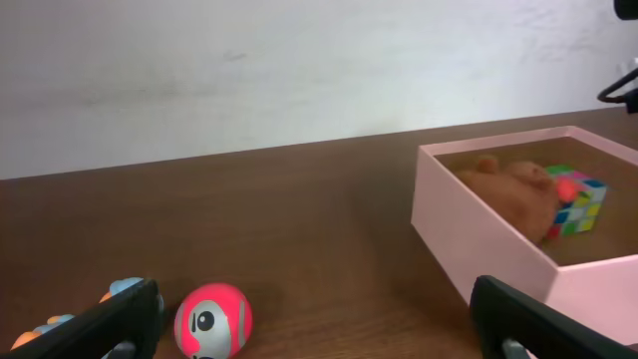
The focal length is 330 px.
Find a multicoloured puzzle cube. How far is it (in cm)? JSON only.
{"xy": [576, 215], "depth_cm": 33.7}
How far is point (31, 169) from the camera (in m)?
0.579
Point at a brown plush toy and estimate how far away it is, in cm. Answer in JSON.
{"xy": [514, 188], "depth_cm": 29.8}
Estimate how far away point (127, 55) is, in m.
0.517
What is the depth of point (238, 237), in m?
0.393
